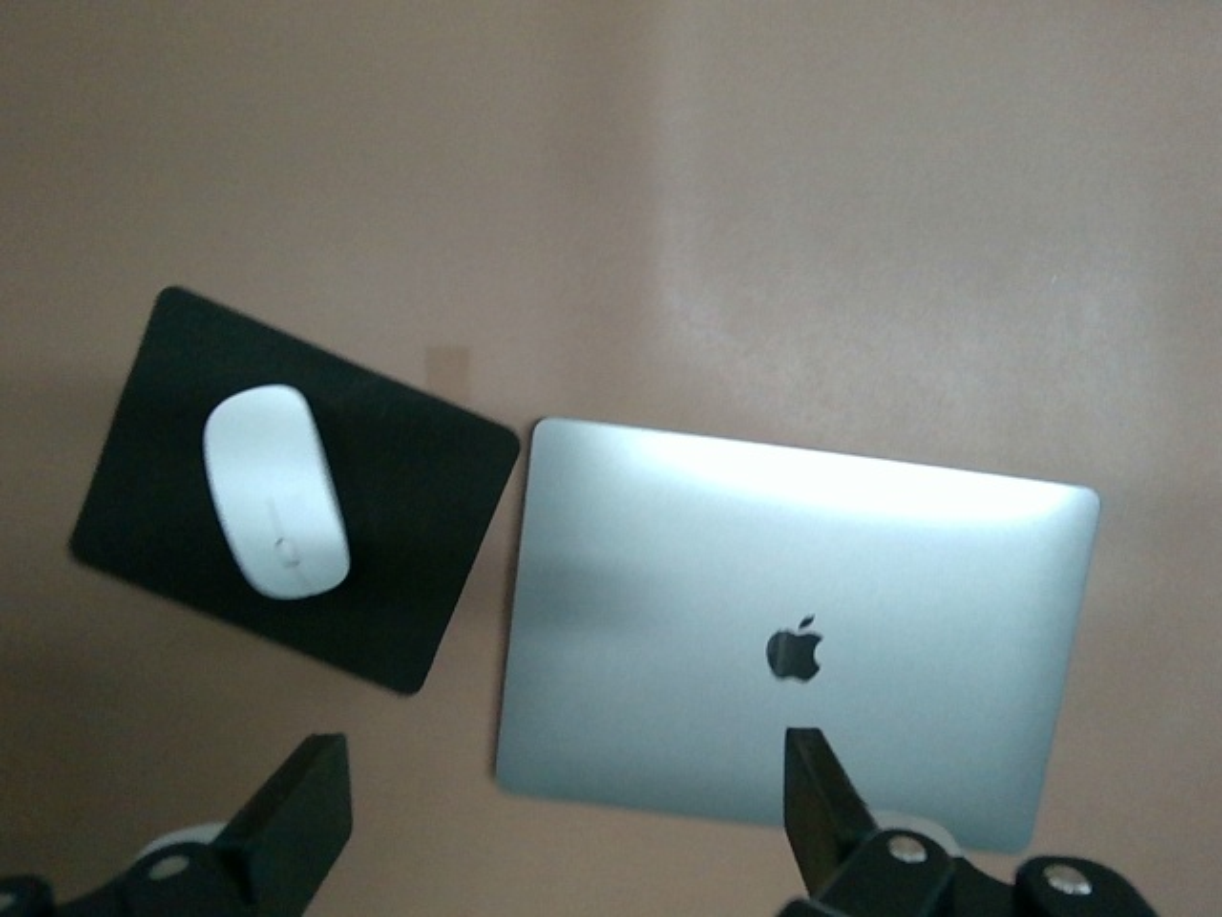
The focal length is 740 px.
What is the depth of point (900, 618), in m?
0.396
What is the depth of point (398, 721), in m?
0.410
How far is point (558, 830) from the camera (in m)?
0.417
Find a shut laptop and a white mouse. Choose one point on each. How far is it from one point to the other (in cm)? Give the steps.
Shut laptop: pixel (793, 633), depth ≈ 39.7 cm
White mouse: pixel (277, 490), depth ≈ 37.4 cm
Gap across the image ≈ 27.8 cm
Depth gap = 39.7 - 37.4 = 2.3 cm
Total distance = √(gap across the image² + depth gap²) = √(27.8² + 2.3²) = 27.9 cm
